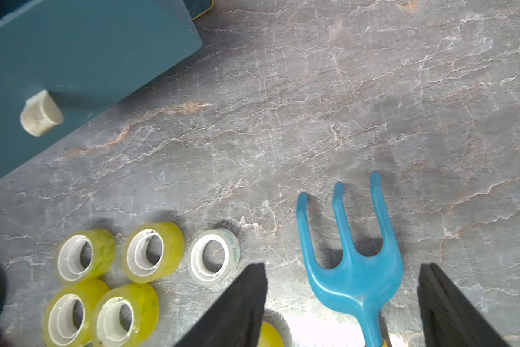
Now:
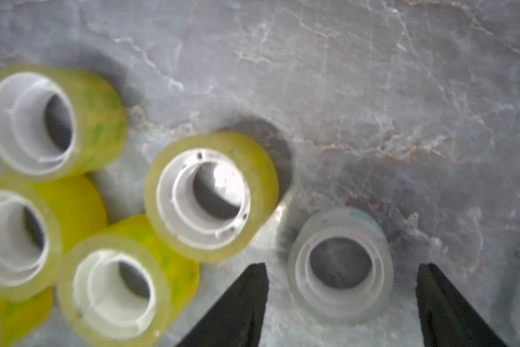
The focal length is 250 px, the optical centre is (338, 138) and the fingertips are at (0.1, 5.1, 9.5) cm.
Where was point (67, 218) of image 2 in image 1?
[93, 298]
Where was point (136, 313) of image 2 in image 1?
[126, 332]
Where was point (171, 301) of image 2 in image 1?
[141, 316]
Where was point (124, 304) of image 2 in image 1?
[122, 335]
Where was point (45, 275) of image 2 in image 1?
[82, 332]
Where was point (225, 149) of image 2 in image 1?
[153, 227]
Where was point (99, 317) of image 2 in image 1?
[110, 341]
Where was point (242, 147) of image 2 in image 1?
[162, 224]
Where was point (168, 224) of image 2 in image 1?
[134, 272]
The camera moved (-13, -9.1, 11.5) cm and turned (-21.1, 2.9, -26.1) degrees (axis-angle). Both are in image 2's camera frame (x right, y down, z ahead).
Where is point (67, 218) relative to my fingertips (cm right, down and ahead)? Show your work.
In image 1: (93, 298)
Lens distortion: small, but non-square pixels can throw off triangulation
Estimated depth ~ 10.0 cm
Right of the camera ~ -10.9 cm
Down from the camera ~ 3.0 cm
Offset = (right, down, depth) - fingertips = (-10.9, 3.0, 10.0) - (0.1, 5.1, 9.5) = (-11.0, -2.1, 0.5) cm
Would closing now pinch that exact spot? no
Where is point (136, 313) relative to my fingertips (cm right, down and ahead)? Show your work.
In image 1: (126, 332)
Lens distortion: small
Corrected for the turn = (126, 332) rotated by (21.1, -2.9, 26.1) degrees = (92, 122)
Parallax in y = 122 - 313 = -191 px
Pixels from centre = 122 - 138 = -16 px
Depth = (focal length * move down - pixels from centre * move ahead) / parallax = (250 * (-9.1) - (-16) * 11.5) / (-191) = (-2275 - (-184)) / (-191) = -2091 / (-191) = 10.9 cm
Right of the camera ~ -8.8 cm
Down from the camera ~ 7.1 cm
Offset = (right, down, depth) - fingertips = (-8.8, 7.1, 10.9) - (0.1, 5.1, 9.5) = (-8.9, 2.0, 1.4) cm
Would closing now pinch that exact spot? no
